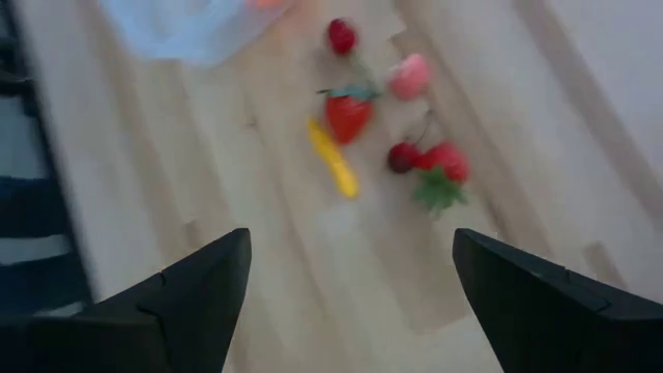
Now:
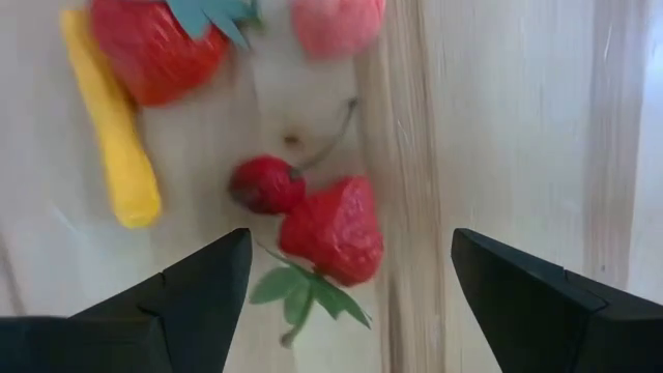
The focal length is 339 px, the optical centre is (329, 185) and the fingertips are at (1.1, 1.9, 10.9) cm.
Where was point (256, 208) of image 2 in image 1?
[402, 166]
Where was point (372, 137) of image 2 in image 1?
[444, 123]
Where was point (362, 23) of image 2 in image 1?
[419, 76]
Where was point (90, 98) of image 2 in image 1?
[320, 146]
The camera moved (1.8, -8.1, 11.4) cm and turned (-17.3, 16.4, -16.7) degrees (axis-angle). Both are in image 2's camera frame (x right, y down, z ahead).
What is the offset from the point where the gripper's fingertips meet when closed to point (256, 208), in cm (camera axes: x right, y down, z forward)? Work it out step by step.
In image 1: (402, 166)
Lens distortion: small
Without the rotation = (402, 166) rotated by (17.3, -16.4, 16.7) degrees = (324, 70)
Shift in y = 70 - 208 = -138 px
Pixels from centre = 70 - 185 = -115 px
Depth = (focal length * move down - pixels from centre * move ahead) / shift = (339 * (-8.1) - (-115) * 11.4) / (-138) = (-2745.9 - (-1311)) / (-138) = -1434.9 / (-138) = 10.4 cm
Right of the camera = (x - centre x) * depth / focal length = (256 - 329) * 10.4 / 339 = -2.2 cm
Down from the camera = (y - centre y) * depth / focal length = (208 - 185) * 10.4 / 339 = 0.7 cm
Offset = (right, down, depth) - fingertips = (-2.2, 0.7, 10.4) - (1.1, 1.9, 10.9) = (-3.3, -1.2, -0.5) cm
Between the fingers? maybe
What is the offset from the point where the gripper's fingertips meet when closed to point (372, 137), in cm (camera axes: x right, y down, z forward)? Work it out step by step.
In image 1: (444, 123)
Lens distortion: small
Without the rotation = (444, 123) rotated by (17.3, -16.4, 16.7) degrees = (377, 40)
Shift in y = 40 - 137 = -97 px
Pixels from centre = 40 - 185 = -145 px
Depth = (focal length * move down - pixels from centre * move ahead) / shift = (339 * (-8.1) - (-145) * 11.4) / (-97) = (-2745.9 - (-1653)) / (-97) = -1092.9 / (-97) = 11.3 cm
Right of the camera = (x - centre x) * depth / focal length = (372 - 329) * 11.3 / 339 = 1.4 cm
Down from the camera = (y - centre y) * depth / focal length = (137 - 185) * 11.3 / 339 = -1.6 cm
Offset = (right, down, depth) - fingertips = (1.4, -1.6, 11.3) - (1.1, 1.9, 10.9) = (0.3, -3.5, 0.4) cm
Between the fingers? no
